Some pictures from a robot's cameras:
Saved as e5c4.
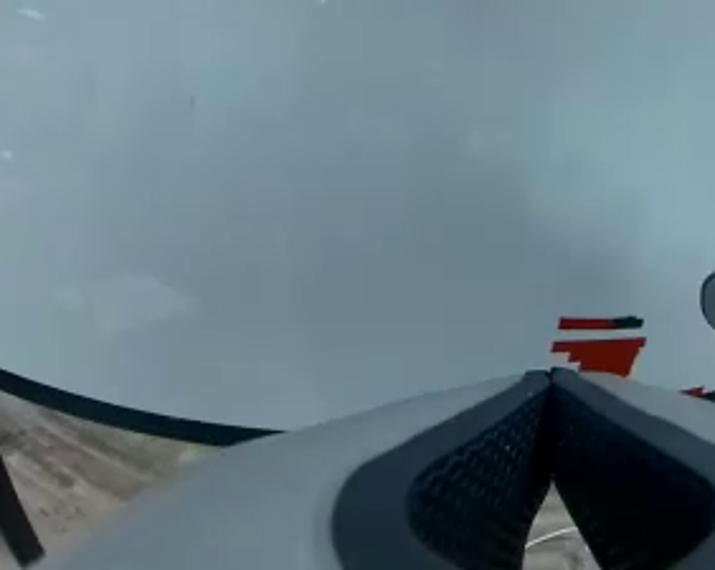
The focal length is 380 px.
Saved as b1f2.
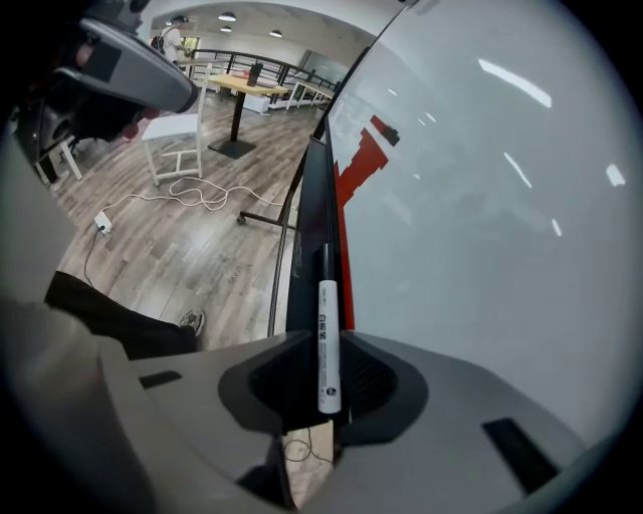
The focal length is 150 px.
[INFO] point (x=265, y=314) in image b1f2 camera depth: 857 mm
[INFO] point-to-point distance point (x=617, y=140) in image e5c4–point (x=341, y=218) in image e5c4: 222 mm
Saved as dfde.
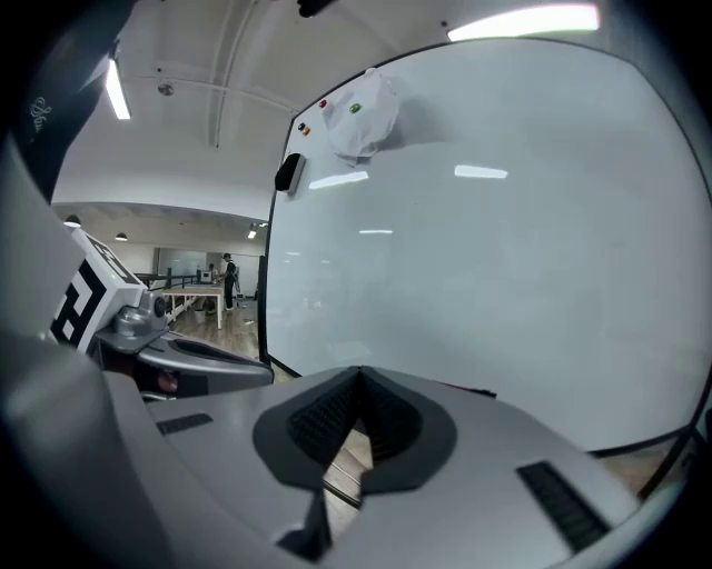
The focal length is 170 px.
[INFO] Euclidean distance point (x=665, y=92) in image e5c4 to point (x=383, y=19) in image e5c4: 245 mm
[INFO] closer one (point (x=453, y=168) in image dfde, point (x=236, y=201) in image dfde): point (x=453, y=168) in image dfde
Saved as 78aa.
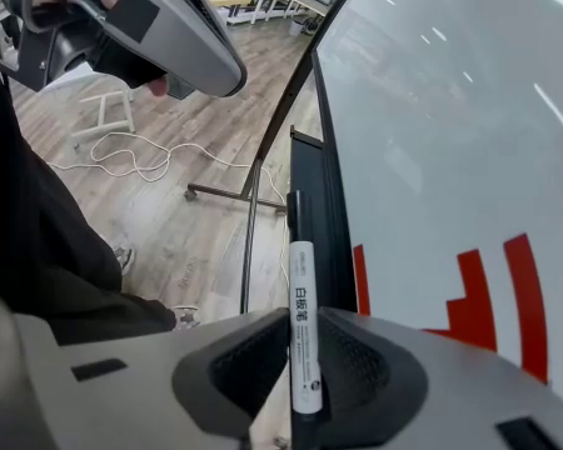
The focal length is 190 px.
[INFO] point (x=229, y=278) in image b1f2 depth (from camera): 836 mm
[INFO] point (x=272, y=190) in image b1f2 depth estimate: 1308 mm
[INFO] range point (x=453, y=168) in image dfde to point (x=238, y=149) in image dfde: 3591 mm
